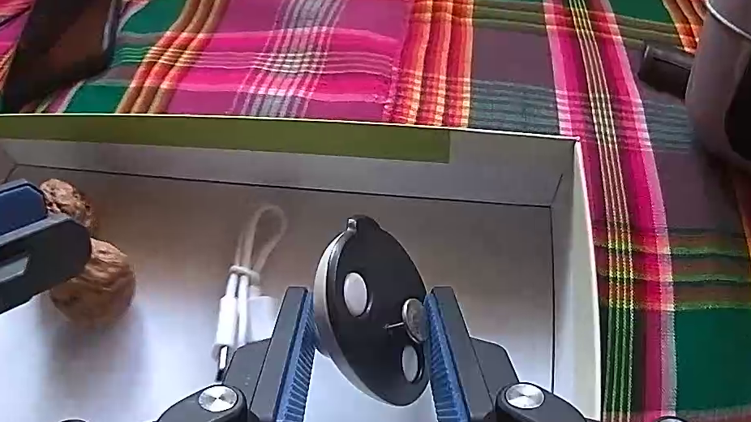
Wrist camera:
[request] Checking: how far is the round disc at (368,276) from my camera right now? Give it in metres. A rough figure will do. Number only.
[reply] 0.11
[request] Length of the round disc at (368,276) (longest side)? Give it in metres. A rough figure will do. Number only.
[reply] 0.04
